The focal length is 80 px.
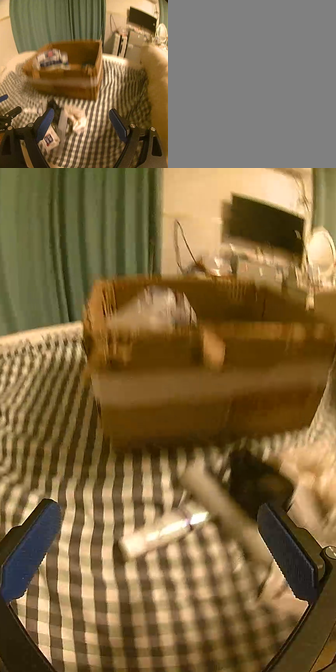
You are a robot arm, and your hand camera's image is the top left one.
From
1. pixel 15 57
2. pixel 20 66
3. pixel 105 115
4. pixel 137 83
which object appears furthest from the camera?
pixel 15 57

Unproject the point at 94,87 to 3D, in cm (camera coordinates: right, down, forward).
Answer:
(3.1, 1.0, 22.9)

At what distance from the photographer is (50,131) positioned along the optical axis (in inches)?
7.47

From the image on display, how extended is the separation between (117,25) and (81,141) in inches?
75.37

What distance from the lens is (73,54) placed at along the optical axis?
0.367 metres

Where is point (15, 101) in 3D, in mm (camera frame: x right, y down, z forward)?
(-306, 78, 256)

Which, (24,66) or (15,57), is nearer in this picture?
(24,66)

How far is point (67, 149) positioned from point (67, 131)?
58 mm

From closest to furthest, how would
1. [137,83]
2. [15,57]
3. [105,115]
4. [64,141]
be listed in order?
1. [64,141]
2. [105,115]
3. [137,83]
4. [15,57]

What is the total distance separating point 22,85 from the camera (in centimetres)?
32.2

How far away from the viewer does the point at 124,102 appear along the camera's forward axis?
27.0 centimetres

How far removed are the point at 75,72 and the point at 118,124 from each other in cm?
15.6

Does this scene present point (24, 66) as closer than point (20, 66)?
Yes

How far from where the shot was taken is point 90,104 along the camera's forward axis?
0.919 feet

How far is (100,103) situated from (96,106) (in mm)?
21

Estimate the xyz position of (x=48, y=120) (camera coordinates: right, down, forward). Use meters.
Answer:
(-0.045, 0.048, 0.088)

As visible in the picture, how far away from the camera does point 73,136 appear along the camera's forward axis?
0.202 metres

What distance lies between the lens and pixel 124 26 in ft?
3.961

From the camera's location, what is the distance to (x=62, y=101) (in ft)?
0.929

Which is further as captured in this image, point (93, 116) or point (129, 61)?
point (129, 61)

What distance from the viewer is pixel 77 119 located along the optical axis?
0.762ft

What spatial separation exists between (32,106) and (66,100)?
0.142 m

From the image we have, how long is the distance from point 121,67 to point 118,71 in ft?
0.188
